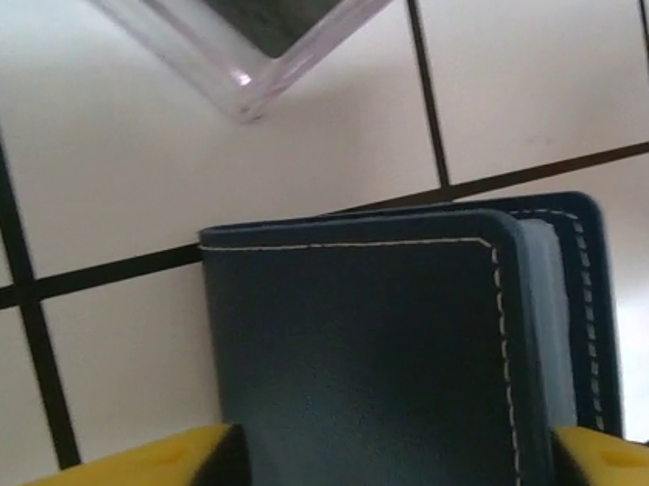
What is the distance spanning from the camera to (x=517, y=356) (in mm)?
75

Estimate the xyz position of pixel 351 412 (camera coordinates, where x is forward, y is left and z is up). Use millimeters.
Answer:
(99, -5, -27)

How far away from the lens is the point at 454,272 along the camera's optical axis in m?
0.080

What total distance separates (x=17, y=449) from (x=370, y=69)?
0.360ft

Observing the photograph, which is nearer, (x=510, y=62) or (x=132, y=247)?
(x=132, y=247)

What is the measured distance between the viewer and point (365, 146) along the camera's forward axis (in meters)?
0.150

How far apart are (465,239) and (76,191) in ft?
0.257

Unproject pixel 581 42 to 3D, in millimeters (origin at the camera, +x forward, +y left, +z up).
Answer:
(186, -82, 64)

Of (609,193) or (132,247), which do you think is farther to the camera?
(609,193)

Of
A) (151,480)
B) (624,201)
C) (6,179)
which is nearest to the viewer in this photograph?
(151,480)

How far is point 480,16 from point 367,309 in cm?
11.1

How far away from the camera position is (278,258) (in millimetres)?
109

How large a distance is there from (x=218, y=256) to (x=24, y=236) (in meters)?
0.035

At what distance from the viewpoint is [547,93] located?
179 mm

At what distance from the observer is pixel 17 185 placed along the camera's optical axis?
11.7cm

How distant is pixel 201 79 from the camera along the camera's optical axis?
132mm

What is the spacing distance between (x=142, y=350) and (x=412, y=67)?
94 millimetres

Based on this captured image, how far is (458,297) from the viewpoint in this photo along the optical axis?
0.080 m

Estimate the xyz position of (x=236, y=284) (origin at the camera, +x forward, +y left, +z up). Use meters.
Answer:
(0.120, 0.016, -0.008)

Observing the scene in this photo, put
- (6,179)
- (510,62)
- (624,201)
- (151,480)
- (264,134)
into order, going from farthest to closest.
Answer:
(624,201) > (510,62) > (264,134) > (6,179) > (151,480)

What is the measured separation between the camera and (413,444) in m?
0.089

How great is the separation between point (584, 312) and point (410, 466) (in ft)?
0.124

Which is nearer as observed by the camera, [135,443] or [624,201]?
[135,443]
